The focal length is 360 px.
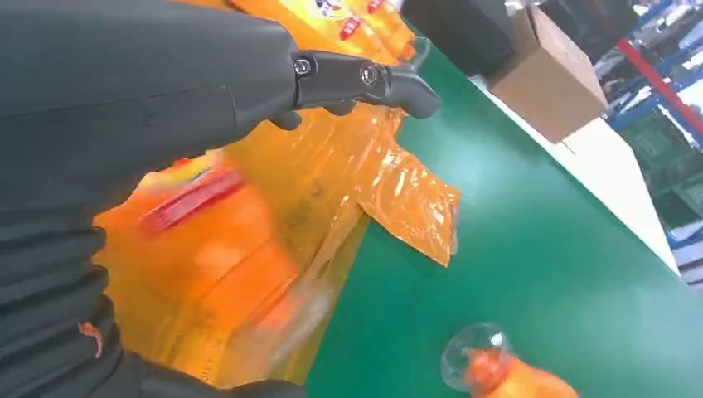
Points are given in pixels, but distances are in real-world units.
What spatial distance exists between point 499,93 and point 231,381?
2.279 ft

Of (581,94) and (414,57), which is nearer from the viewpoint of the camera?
(414,57)

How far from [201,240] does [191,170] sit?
0.057 meters

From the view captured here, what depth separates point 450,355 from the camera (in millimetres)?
315

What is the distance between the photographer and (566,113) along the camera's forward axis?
2.350ft

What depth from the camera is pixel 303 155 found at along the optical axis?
1.121 feet

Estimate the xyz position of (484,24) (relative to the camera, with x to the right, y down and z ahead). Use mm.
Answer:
(225, -310, 618)

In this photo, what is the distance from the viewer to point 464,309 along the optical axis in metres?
0.364

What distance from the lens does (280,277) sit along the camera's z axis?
265 millimetres

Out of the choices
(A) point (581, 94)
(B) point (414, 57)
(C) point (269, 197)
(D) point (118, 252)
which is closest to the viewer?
(D) point (118, 252)

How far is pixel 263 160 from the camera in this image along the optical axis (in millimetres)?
310

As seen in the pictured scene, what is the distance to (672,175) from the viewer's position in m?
2.478

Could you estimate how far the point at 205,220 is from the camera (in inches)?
9.97

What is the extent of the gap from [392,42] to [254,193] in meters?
0.282

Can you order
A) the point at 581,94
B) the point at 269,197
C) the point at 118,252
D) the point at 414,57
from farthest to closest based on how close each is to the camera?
the point at 581,94
the point at 414,57
the point at 269,197
the point at 118,252

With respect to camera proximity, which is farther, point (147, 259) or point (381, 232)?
point (381, 232)

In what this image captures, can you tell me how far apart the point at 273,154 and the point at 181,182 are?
86mm

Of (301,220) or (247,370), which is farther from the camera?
(301,220)

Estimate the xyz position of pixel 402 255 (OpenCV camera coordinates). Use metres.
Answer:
(0.045, 0.054, 0.351)

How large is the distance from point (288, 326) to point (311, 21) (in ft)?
0.995

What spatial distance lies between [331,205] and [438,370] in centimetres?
17.3

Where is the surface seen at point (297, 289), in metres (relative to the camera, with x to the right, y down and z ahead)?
(-0.045, 0.067, 0.268)

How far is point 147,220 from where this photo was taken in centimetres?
23.1
